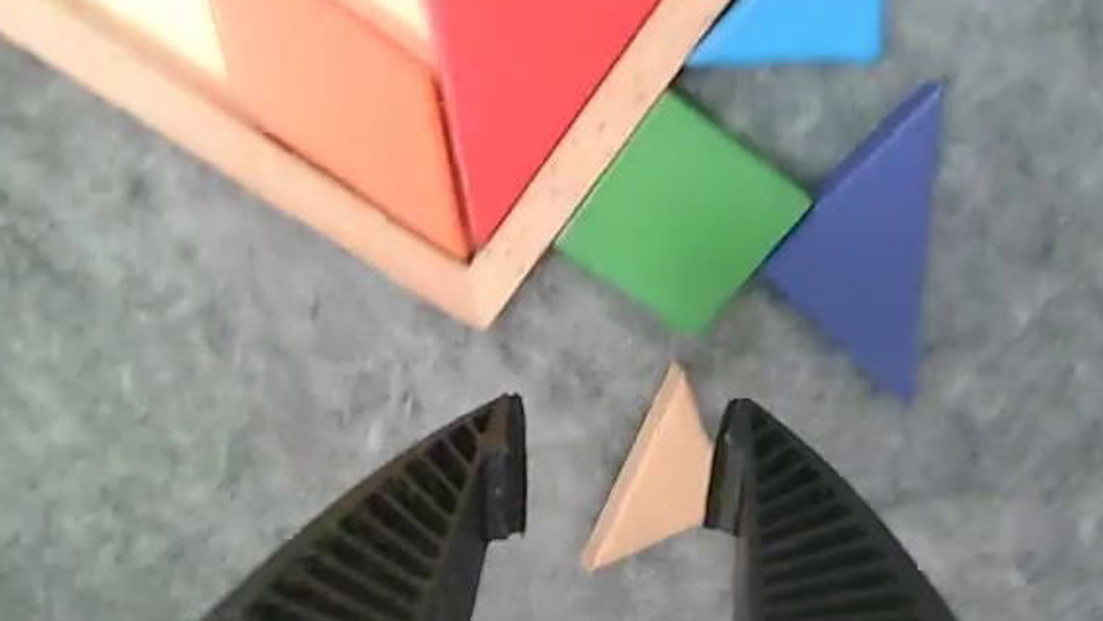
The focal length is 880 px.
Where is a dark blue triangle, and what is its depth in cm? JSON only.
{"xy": [867, 239], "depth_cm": 17.5}
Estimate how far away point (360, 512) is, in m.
0.101
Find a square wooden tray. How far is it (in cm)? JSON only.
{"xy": [571, 176], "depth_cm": 16.5}
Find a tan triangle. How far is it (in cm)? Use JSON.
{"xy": [656, 475], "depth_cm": 19.2}
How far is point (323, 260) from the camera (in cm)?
17.8
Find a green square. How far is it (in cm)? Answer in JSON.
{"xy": [682, 207], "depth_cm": 16.8}
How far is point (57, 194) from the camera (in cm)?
17.1
